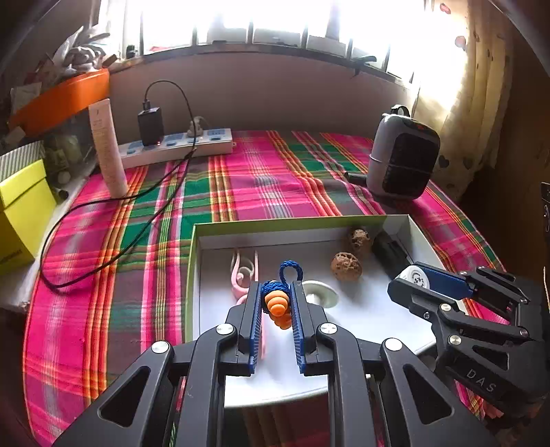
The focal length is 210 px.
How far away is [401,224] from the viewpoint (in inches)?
9.13

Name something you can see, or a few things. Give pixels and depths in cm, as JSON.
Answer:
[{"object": "tray", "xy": [192, 275], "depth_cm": 15.2}]

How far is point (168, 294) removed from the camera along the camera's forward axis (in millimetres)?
167

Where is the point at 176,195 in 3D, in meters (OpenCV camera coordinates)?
(-0.133, -0.052, 0.261)

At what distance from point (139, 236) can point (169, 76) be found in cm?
42.5

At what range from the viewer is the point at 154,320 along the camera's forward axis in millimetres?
147

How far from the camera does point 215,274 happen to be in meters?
0.185

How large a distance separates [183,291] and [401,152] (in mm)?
312

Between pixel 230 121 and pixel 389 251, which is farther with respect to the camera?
pixel 230 121

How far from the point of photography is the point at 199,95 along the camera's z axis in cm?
41.4

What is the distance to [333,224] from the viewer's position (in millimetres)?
209

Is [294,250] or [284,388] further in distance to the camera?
[294,250]

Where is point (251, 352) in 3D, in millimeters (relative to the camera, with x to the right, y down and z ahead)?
(-9, 45, 71)

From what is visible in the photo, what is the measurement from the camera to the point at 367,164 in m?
0.389

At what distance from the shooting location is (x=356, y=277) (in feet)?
0.586

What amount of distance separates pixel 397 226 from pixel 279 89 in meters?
0.441

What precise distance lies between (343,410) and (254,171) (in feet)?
1.034
